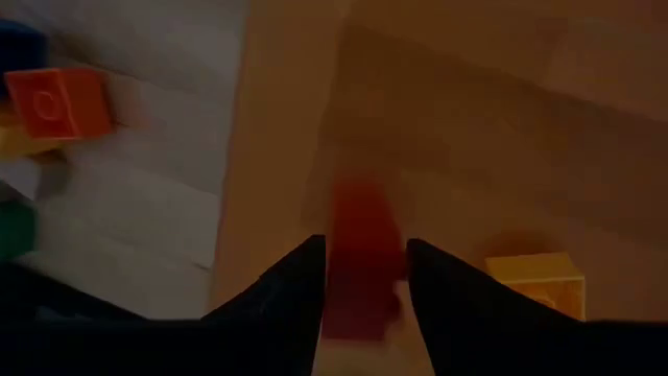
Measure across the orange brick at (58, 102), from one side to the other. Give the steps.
True size ~ 3.2 cm
Opposite edges: (58, 69), (58, 138)
Size in pixels = 138 - 69 = 69 px
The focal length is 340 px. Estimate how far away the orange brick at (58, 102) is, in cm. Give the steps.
Depth = focal length * true size / size in pixels = 340 * 3.2 / 69 = 15.8 cm
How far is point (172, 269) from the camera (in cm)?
20.3
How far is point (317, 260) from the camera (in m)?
0.09
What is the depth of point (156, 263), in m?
0.20
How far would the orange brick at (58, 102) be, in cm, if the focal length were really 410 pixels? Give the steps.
Depth = focal length * true size / size in pixels = 410 * 3.2 / 69 = 19.0 cm
